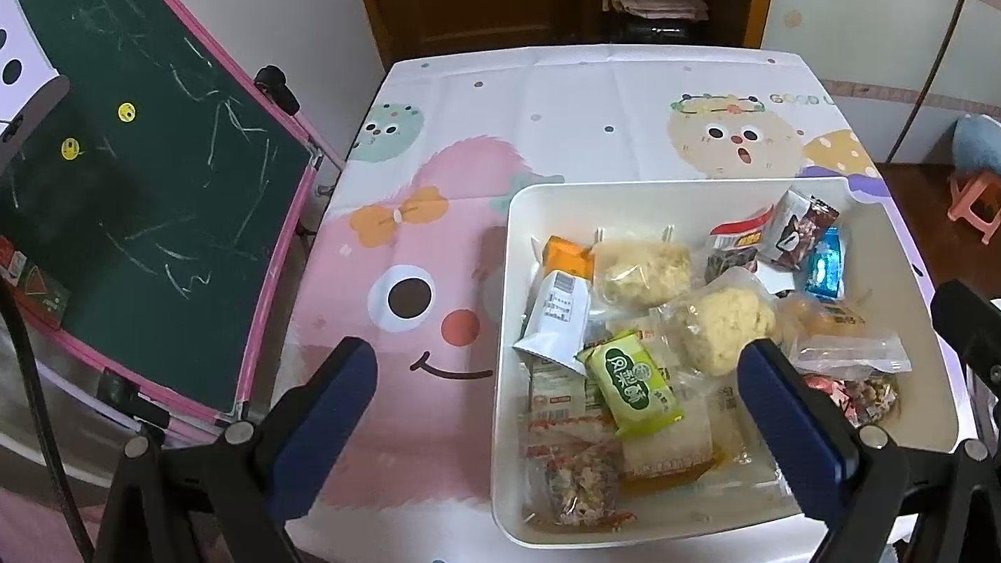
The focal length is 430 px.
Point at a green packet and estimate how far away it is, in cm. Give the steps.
Location: (638, 395)
Endpoints: (604, 398), (659, 370)
Apparent span = sqrt((659 - 604)^2 + (398 - 370)^2) = 62 px
True span ≈ 3.9 cm
Distance = focal length * true span / apparent span = 430 * 3.9 / 62 = 27.0 cm
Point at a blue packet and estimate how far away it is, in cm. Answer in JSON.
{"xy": [825, 265], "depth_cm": 32.4}
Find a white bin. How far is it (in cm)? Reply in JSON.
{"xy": [883, 290], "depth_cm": 27.8}
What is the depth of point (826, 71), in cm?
103.3
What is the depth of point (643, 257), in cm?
33.6
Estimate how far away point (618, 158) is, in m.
0.462
